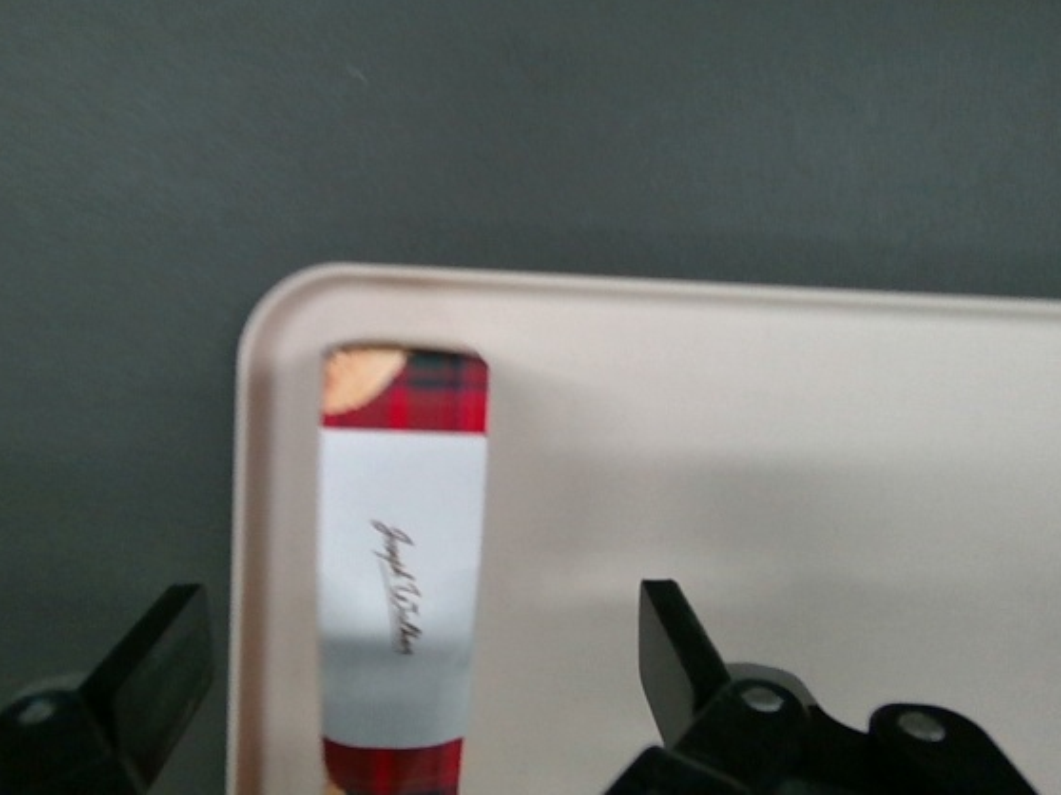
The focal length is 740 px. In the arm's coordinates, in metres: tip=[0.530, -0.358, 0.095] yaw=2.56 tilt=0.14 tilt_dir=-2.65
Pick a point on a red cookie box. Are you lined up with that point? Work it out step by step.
Red cookie box: pixel (404, 577)
Where the gripper would land: (418, 554)
Error right in the image ≈ -0.003 m
Error up in the image ≈ -0.006 m
Image right, in the arm's axes = (cos(yaw), sin(yaw)) = (cos(2.56), sin(2.56)) = (-0.836, 0.549)
Image up, in the arm's axes = (-sin(yaw), cos(yaw)) = (-0.549, -0.836)
Move = error right × image right + error up × image up = -0.003 × (-0.836, 0.549) + (-0.006) × (-0.549, -0.836) = (0.006, 0.003) m
New position = tip + move = (0.530, -0.358) + (0.006, 0.003) = (0.536, -0.355) m
Length of the move = √(0.006² + 0.003²) = 0.007 m
Lined up (within 0.02 m)? 0.007 < 0.02, so yes
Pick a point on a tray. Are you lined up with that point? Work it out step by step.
Tray: pixel (774, 415)
Where the gripper would land: (418, 554)
Error right in the image ≈ 0.124 m
Error up in the image ≈ 0.024 m
Image right, in the arm's axes = (cos(yaw), sin(yaw)) = (cos(2.56), sin(2.56)) = (-0.836, 0.549)
Image up, in the arm's axes = (-sin(yaw), cos(yaw)) = (-0.549, -0.836)
Move = error right × image right + error up × image up = 0.124 × (-0.836, 0.549) + 0.024 × (-0.549, -0.836) = (-0.117, 0.048) m
New position = tip + move = (0.530, -0.358) + (-0.117, 0.048) = (0.413, -0.310) m
Length of the move = √((-0.117)² + 0.048²) = 0.126 m
Lined up (within 0.02 m)? 0.126 ≥ 0.02, so no
